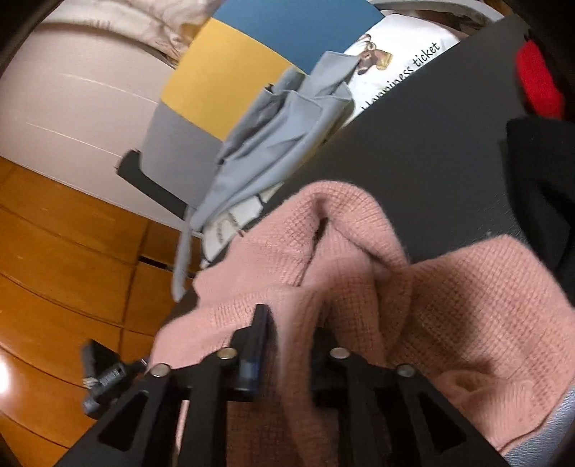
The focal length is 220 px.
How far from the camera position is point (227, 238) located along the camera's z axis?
67.4cm

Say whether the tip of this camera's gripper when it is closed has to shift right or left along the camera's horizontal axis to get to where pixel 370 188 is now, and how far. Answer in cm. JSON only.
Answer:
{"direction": "right", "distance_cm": 7.5}

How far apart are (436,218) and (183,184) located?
98.0 cm

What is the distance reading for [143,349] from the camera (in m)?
0.932

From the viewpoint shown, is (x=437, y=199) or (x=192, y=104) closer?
(x=437, y=199)

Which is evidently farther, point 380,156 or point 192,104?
point 192,104

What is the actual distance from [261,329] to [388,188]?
0.144 m

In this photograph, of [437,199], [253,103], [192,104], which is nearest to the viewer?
[437,199]

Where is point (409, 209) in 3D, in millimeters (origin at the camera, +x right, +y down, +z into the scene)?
(92, -29, 141)

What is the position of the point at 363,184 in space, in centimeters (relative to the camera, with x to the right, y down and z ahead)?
(7.2, -5.9, 18.4)

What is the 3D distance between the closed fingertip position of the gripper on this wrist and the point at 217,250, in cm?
61.0

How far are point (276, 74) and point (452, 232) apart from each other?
2.256 feet

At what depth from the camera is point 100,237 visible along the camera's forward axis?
1029 millimetres

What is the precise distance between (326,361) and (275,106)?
0.640 meters

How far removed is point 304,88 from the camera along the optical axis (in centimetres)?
47.4

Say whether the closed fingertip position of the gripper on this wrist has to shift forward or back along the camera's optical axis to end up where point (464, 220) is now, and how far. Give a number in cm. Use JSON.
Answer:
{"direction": "back", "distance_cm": 2.6}

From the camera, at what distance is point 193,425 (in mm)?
42

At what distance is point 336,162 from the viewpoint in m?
0.222

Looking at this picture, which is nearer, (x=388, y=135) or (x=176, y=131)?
(x=388, y=135)

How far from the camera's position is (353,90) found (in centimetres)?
36.6

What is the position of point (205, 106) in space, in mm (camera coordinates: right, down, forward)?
(-271, -500, 623)

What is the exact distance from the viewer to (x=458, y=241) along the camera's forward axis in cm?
10.5

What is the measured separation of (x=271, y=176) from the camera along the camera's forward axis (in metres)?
0.538

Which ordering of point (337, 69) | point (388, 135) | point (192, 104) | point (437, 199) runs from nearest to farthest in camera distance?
1. point (437, 199)
2. point (388, 135)
3. point (337, 69)
4. point (192, 104)

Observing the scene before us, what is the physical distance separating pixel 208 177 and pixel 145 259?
2.453 feet

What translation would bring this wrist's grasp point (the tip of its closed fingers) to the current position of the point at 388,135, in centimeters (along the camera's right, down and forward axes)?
(9.9, -14.4, 4.3)

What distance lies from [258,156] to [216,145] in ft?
0.947
